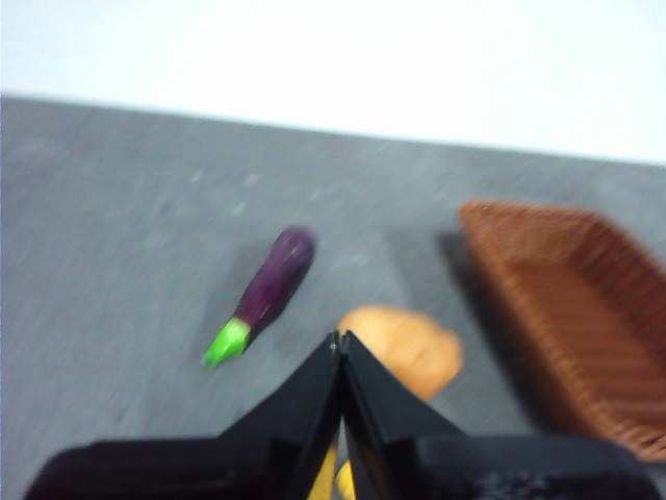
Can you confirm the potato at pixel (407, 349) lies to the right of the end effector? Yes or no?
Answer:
yes
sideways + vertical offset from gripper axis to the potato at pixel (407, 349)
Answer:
0.045 m to the right; 0.103 m down.
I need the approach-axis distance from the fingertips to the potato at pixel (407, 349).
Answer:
0.162 m.
